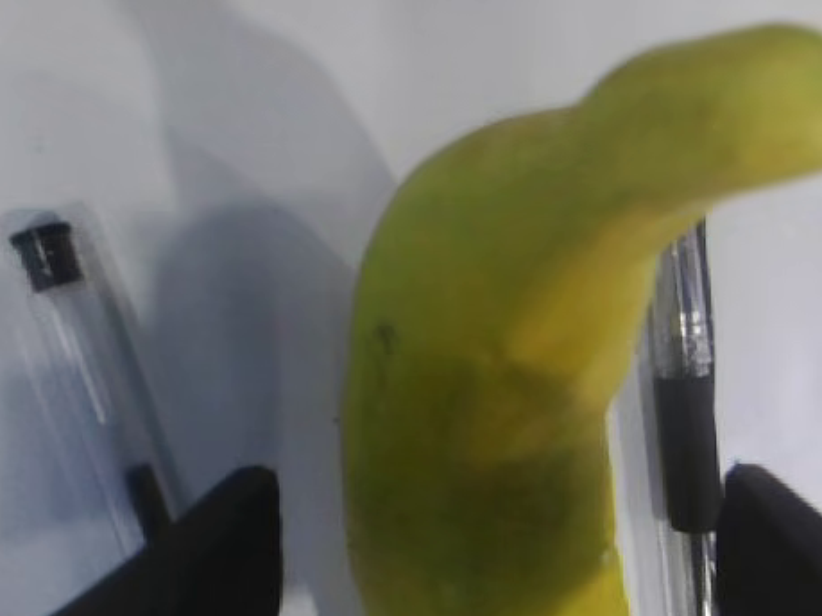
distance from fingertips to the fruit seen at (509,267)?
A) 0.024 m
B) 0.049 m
B
